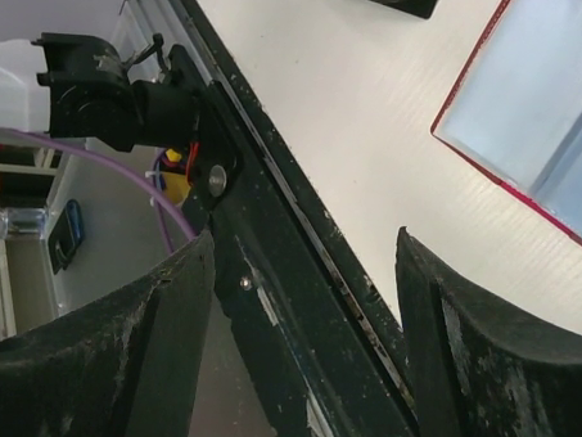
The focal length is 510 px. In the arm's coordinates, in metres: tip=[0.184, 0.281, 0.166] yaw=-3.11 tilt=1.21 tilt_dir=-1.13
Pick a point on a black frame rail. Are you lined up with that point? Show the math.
Black frame rail: at (297, 256)
Where the gripper would land if lowered vertically: (536, 250)
Gap right in the image ≈ -0.191 m
Gap up in the image ≈ 0.001 m
Image right, in the arm's axes = (cos(yaw), sin(yaw)) = (cos(-3.11), sin(-3.11)) = (-1.000, -0.032)
Image up, in the arm's axes = (-sin(yaw), cos(yaw)) = (0.032, -1.000)
Move = gap right × image right + gap up × image up = -0.191 × (-1.000, -0.032) + 0.001 × (0.032, -1.000) = (0.191, 0.005) m
Target = tip + move = (0.184, 0.281) + (0.191, 0.005) = (0.375, 0.286) m
Distance to move = √(0.191² + 0.005²) = 0.191 m
Lined up (within 0.02 m)? 0.191 ≥ 0.02, so no
